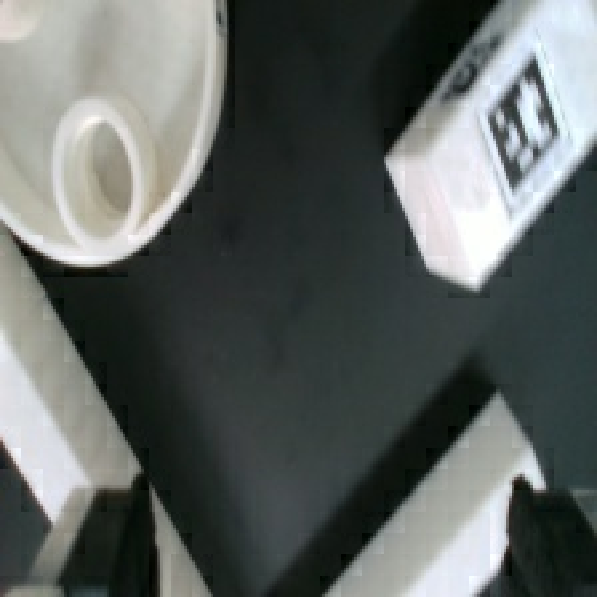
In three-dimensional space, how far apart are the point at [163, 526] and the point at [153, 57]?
4.6 inches

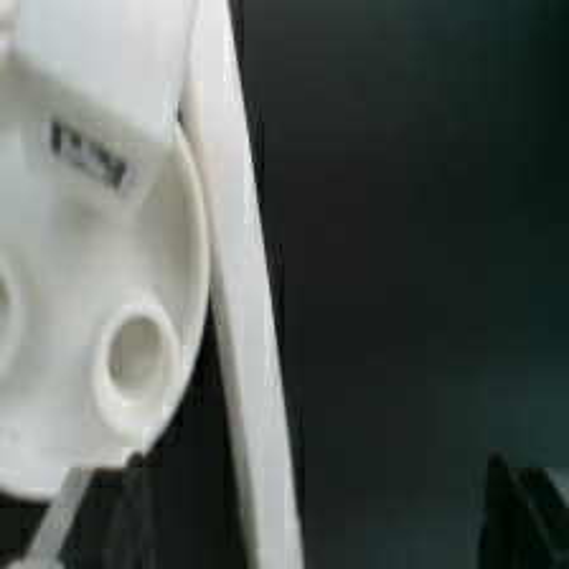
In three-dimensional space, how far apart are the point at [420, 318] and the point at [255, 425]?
5.3 inches

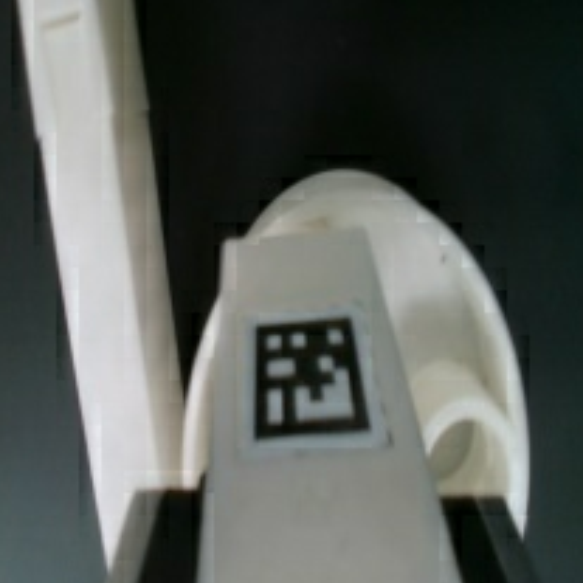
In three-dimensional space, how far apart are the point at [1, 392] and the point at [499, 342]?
6.6 inches

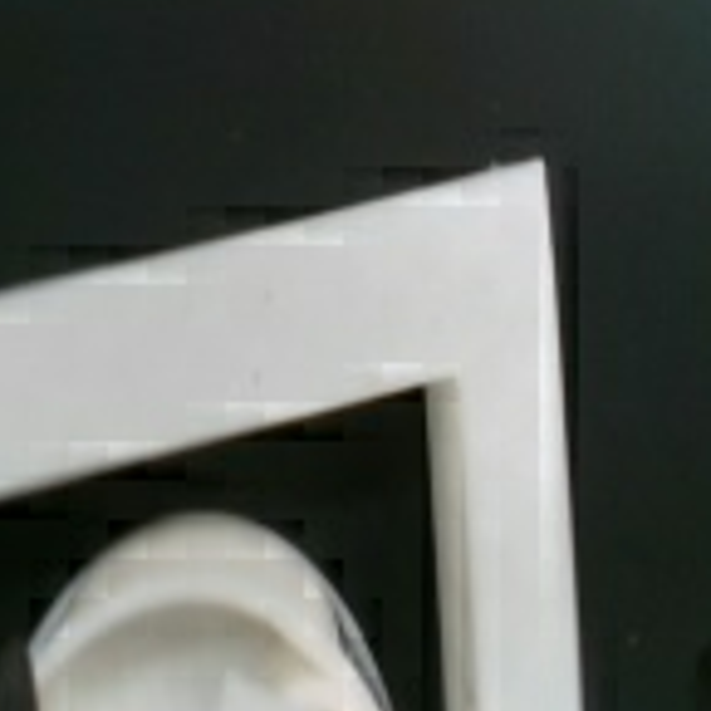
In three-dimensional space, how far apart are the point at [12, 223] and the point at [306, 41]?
2.7 inches

